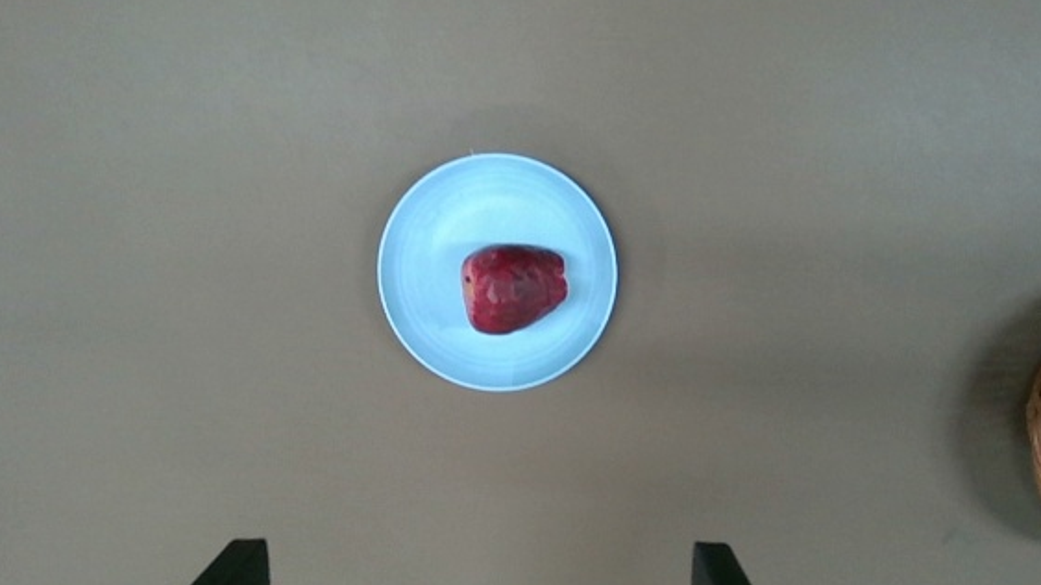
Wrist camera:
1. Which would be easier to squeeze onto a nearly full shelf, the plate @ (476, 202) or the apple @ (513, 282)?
The apple.
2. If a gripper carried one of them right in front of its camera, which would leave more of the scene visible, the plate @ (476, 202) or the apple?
The apple.
